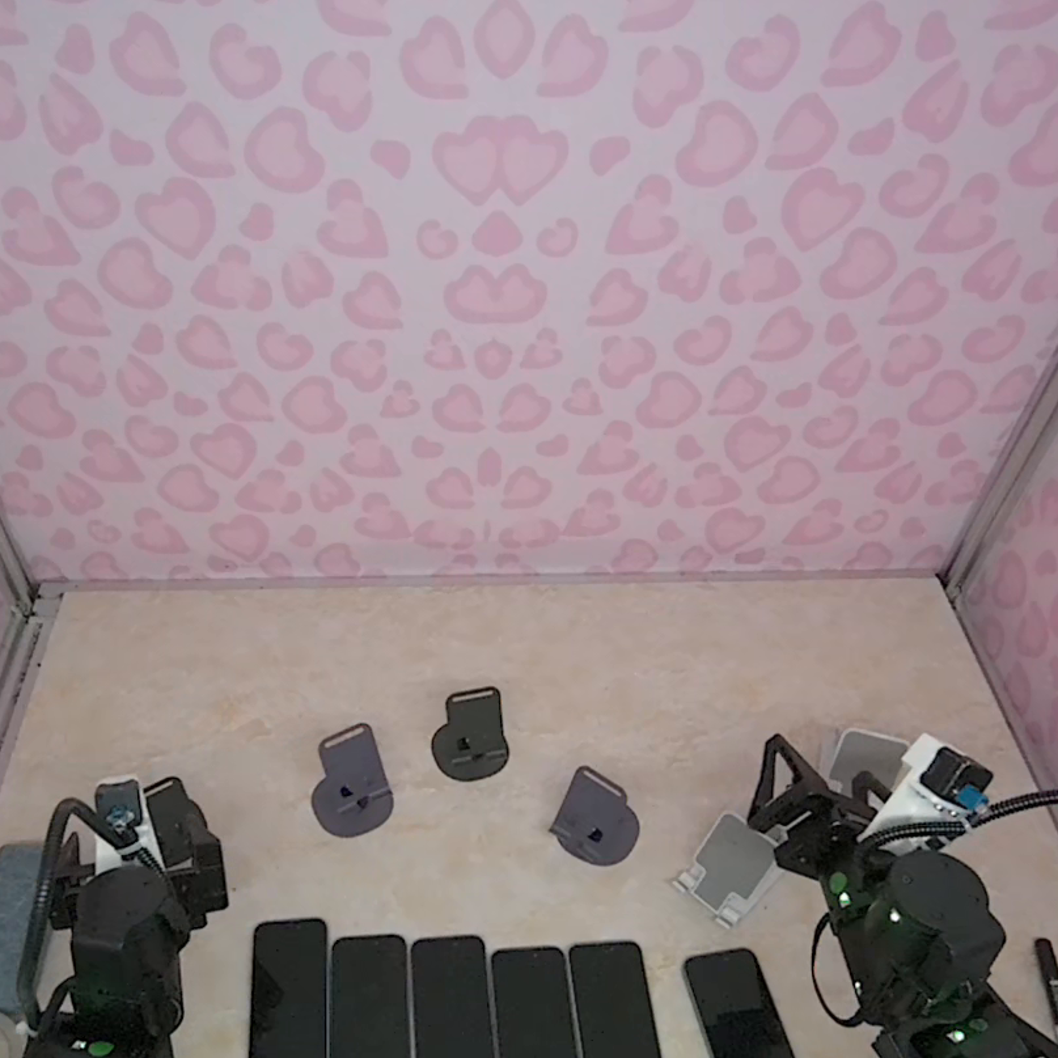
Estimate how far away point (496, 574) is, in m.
1.258
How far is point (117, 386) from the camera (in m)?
1.045
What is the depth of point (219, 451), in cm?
111.5
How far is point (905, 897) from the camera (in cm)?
59.9
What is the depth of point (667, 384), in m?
1.065
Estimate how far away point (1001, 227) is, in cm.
93.2
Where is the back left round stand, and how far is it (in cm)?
(354, 796), 97.6 cm
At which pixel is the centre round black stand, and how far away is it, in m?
(470, 744), 1.023 m
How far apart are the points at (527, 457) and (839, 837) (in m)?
0.583
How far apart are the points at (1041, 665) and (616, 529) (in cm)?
50.8
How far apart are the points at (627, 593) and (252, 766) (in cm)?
51.1
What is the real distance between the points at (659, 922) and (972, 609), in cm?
65.9
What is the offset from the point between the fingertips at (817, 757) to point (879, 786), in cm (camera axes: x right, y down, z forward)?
4.8, 2.3, -0.4
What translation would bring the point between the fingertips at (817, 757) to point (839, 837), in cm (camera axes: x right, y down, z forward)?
-1.9, 4.9, -9.1
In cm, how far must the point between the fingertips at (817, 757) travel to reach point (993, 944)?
23.6
